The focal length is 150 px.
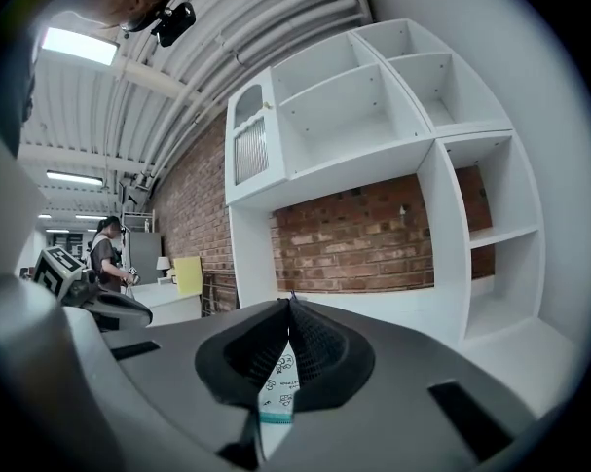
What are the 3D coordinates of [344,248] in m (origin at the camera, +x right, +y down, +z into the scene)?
(0.223, 0.059, 0.658)

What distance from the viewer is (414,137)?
0.841 ft

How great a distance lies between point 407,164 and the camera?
1.226ft

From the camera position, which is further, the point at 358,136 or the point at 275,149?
the point at 358,136

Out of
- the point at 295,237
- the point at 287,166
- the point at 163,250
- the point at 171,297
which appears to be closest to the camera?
the point at 287,166

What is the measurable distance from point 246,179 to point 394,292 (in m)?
0.702

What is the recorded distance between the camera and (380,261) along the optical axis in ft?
1.913

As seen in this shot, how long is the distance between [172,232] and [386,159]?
7.833ft

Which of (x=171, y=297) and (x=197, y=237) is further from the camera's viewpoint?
(x=197, y=237)

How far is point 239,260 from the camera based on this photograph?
1.874ft

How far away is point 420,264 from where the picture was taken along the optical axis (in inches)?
19.80

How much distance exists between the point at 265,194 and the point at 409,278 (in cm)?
67.5

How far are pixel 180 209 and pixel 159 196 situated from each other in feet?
4.744

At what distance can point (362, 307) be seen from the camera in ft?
1.740

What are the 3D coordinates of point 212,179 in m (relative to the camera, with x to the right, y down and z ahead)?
(-0.752, -0.511, 1.175)

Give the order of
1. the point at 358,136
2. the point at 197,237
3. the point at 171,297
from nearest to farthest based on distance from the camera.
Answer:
the point at 358,136
the point at 171,297
the point at 197,237

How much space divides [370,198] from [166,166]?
289.6 cm

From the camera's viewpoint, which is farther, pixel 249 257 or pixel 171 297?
pixel 171 297

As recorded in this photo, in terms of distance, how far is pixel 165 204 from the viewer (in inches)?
75.78

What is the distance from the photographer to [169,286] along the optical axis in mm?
1352

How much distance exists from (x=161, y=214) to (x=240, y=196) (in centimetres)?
267.3

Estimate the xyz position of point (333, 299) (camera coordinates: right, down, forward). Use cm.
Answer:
(16.1, 26.8, 59.1)

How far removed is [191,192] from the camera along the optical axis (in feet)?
4.569
